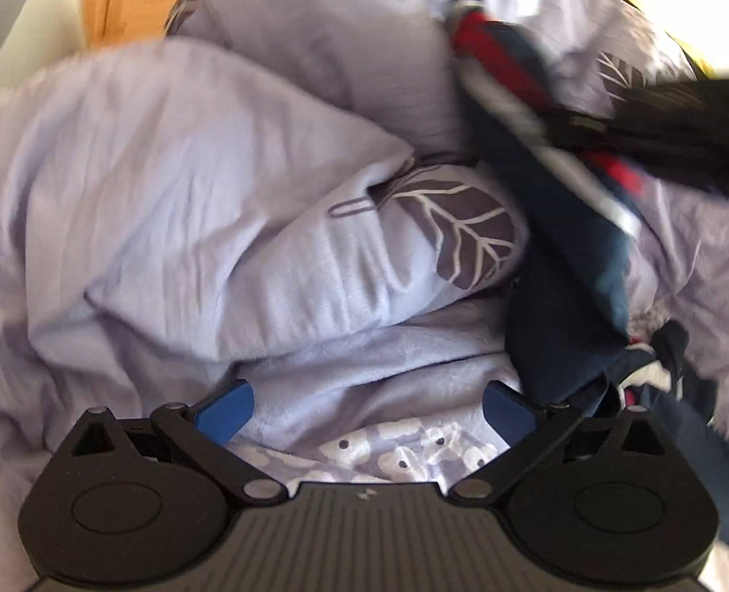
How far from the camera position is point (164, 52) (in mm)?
152

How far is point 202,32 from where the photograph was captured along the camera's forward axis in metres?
0.175

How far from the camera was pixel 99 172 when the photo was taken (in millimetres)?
111

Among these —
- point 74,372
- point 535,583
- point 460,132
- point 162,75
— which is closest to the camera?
point 535,583

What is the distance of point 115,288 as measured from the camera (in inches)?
4.45

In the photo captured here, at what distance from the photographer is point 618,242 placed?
5.45 inches

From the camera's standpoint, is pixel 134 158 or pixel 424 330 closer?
pixel 134 158

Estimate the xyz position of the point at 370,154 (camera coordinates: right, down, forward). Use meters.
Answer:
(0.003, -0.074, 0.178)

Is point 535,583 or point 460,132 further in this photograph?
point 460,132

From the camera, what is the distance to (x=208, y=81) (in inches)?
6.11

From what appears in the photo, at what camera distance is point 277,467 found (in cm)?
12.9

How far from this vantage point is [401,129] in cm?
20.1

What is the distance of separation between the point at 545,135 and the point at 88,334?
219 millimetres

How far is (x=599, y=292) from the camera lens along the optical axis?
0.154 meters

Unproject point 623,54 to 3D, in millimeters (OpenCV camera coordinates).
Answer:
(281, -265, 241)

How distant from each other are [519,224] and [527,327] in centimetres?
6.1

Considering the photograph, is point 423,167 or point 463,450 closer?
point 463,450

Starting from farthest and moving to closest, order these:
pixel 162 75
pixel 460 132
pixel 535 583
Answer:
pixel 460 132 → pixel 162 75 → pixel 535 583

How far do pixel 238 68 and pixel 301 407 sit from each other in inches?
7.28

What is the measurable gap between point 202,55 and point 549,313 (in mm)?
256

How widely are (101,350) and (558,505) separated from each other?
6.30 inches

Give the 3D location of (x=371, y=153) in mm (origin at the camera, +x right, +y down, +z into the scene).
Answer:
(4, -76, 179)

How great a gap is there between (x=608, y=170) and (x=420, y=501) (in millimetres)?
153
